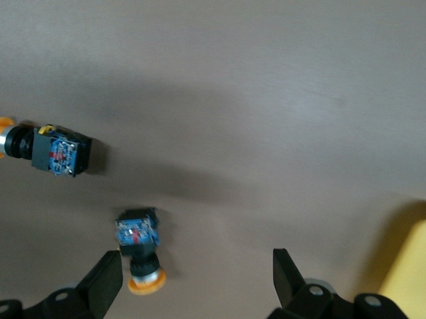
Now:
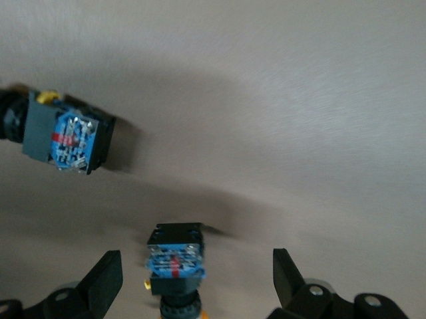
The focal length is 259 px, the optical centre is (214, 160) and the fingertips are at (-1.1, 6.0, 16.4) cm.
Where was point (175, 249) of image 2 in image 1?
[134, 223]
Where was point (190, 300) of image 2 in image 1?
[148, 259]
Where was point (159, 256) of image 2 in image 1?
[124, 229]
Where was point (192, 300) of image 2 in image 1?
[149, 259]
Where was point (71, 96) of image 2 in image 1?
[61, 127]
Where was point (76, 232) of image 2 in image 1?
[69, 217]
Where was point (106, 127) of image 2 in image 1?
[84, 146]
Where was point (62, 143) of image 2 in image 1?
[55, 158]
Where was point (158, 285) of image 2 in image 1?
[126, 249]
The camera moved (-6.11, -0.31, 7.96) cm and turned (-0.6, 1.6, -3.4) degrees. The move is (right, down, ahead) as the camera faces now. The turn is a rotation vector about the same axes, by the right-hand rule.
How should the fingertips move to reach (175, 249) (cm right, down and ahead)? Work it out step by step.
Same point in image 1: (134, 223)
Lens distortion: small
With the camera's turn undone = (134, 223) rotated by (0.6, -1.6, 3.4) degrees = (123, 216)
Shift in x = 123 - 175 = -52 px
Pixels from centre = 123 - 214 = -91 px
Depth = (focal length × move right - pixels from centre × move ahead) / shift = (259 × (-6.11) - (-91) × 7.96) / (-52) = (-1582.49 - (-724.36)) / (-52) = -858.13 / (-52) = 16.5 cm
Right of the camera = (x - centre x) × depth / focal length = (175 - 214) × 16.5 / 259 = -2.5 cm
Down from the camera = (y - centre y) × depth / focal length = (249 - 160) × 16.5 / 259 = 5.7 cm
From the fingertips = (right, down, depth) - fingertips = (-2.5, 5.7, 16.5) - (-1.1, 6.0, 16.4) = (-1.4, -0.3, 0.1) cm
Between the fingers? yes
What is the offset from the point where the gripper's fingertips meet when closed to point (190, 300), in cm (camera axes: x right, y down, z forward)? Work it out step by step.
Same point in image 1: (148, 259)
Lens distortion: small
With the camera's turn undone = (148, 259) rotated by (0.6, -1.6, 3.4) degrees = (135, 252)
Shift in x = 135 - 190 = -55 px
Pixels from centre = 135 - 214 = -79 px
Depth = (focal length × move right - pixels from centre × move ahead) / shift = (259 × (-6.11) - (-79) × 7.96) / (-55) = (-1582.49 - (-628.84)) / (-55) = -953.65 / (-55) = 17.3 cm
Right of the camera = (x - centre x) × depth / focal length = (190 - 214) × 17.3 / 259 = -1.6 cm
Down from the camera = (y - centre y) × depth / focal length = (300 - 160) × 17.3 / 259 = 9.4 cm
From the fingertips = (right, down, depth) - fingertips = (-1.6, 9.4, 17.3) - (-1.1, 6.0, 16.4) = (-0.5, 3.4, 0.9) cm
Between the fingers? no
